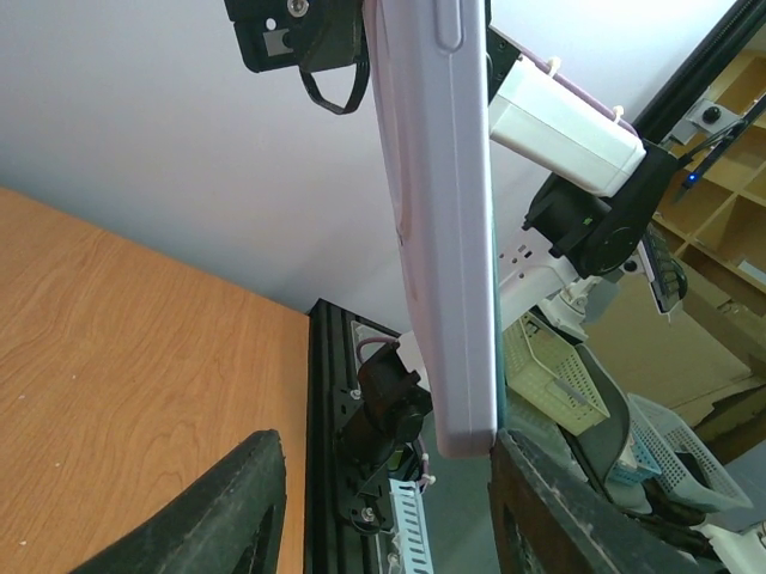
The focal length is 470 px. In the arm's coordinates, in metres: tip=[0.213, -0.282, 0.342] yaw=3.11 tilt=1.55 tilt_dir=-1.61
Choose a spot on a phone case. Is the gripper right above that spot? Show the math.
Phone case: pixel (437, 239)
Where the gripper would land: (385, 459)
Error right in the image ≈ -0.018 m (measured in the arm's xy plane; from this camera angle, the point appears right of the landing spot)
Error up in the image ≈ 0.000 m
Image right, in the arm's axes = (cos(yaw), sin(yaw)) = (cos(3.11), sin(3.11)) = (-1.000, 0.032)
Image up, in the arm's axes = (-sin(yaw), cos(yaw)) = (-0.032, -1.000)
Move = error right * image right + error up * image up = -0.018 * (-1.000, 0.032) + 0.000 * (-0.032, -1.000) = (0.018, -0.001) m
New position = tip + move = (0.213, -0.282) + (0.018, -0.001) = (0.231, -0.283) m
Distance to move = sqrt(0.018^2 + (-0.001)^2) = 0.018 m
Lined up (within 0.02 m)? 0.018 < 0.02, so yes
